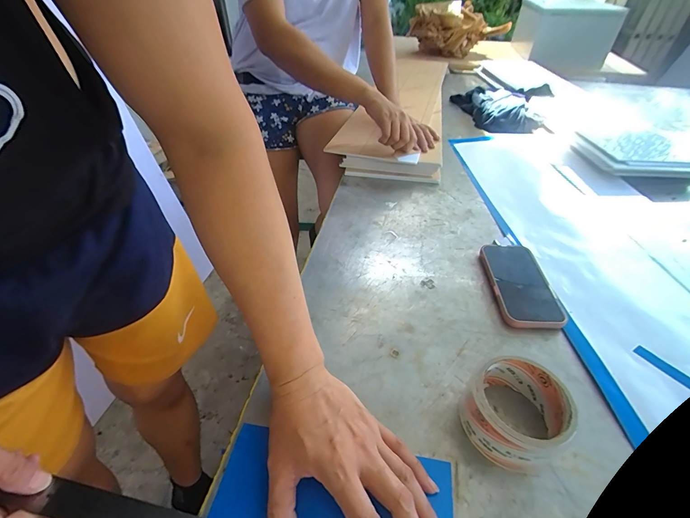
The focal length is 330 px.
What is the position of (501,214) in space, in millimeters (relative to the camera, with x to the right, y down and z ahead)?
(289, -81, 615)

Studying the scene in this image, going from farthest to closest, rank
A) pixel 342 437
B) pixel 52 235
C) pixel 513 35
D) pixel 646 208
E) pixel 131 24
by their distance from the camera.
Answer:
pixel 513 35 > pixel 646 208 > pixel 52 235 > pixel 342 437 > pixel 131 24

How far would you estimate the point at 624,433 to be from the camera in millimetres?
332

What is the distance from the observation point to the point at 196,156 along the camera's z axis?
27.6 centimetres

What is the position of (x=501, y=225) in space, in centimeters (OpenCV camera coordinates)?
(27.6, -5.8, 58.7)

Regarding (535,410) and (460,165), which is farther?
(460,165)

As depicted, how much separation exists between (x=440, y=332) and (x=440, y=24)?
57.84 inches

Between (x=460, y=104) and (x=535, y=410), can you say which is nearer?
(x=535, y=410)

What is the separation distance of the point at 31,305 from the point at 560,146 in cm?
102.6

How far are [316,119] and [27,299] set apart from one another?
72.4 centimetres

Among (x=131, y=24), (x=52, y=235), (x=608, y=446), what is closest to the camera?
(x=131, y=24)

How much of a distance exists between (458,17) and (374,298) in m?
1.445

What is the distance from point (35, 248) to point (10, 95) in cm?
22.8

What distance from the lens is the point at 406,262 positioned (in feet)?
1.681

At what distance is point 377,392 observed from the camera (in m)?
0.358

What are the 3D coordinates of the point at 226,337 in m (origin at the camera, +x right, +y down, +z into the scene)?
(-0.454, 0.303, 1.282)

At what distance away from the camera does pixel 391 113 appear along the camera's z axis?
2.170ft

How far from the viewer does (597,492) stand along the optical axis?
292mm

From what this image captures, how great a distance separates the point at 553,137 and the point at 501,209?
0.397 m

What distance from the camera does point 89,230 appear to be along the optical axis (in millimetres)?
388

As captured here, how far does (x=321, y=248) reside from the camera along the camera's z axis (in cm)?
53.1

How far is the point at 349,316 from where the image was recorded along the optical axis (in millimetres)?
436

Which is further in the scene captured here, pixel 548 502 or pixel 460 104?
pixel 460 104
